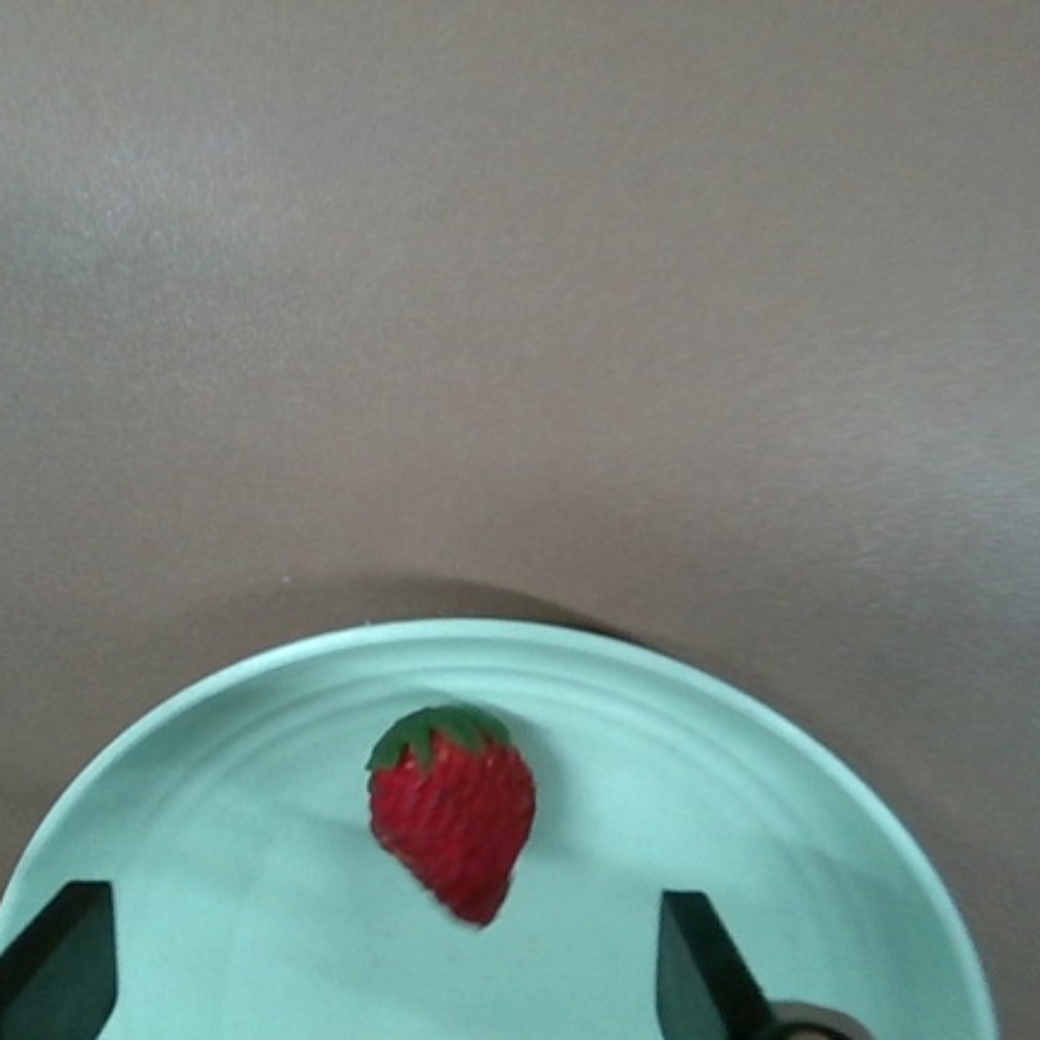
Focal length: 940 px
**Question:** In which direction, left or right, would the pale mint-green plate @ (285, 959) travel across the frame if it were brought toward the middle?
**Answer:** right

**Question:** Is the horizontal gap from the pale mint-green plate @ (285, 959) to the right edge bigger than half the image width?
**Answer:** yes

